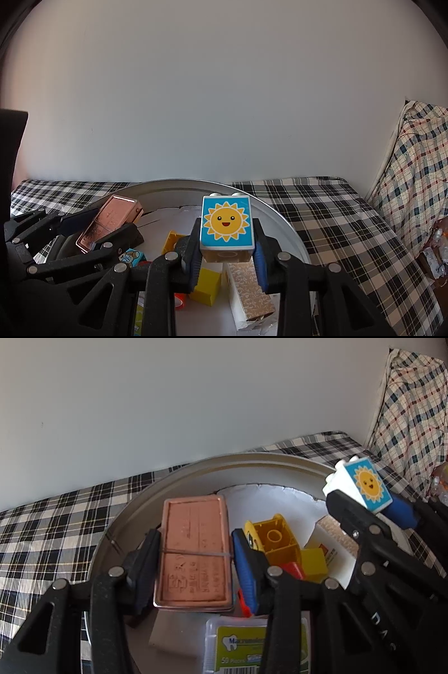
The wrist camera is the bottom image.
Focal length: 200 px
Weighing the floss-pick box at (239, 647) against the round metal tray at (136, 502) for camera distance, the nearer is the floss-pick box.
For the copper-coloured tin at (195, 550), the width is 3.9 cm.
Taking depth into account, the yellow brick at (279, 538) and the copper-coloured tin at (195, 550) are 8.1 cm apart.
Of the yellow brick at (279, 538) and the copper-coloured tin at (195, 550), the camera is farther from the yellow brick.
